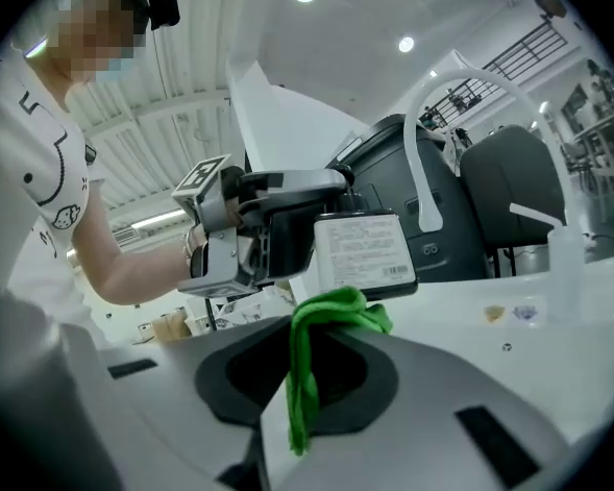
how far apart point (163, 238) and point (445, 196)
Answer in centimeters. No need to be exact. Approx. 456 cm.
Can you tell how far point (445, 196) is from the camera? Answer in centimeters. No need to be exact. Approx. 40 cm.
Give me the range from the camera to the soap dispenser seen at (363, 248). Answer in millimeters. Approx. 96 mm.
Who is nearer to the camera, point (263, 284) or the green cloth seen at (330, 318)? The green cloth seen at (330, 318).
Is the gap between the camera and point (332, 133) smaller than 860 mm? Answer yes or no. No.
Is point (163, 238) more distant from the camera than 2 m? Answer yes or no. Yes.
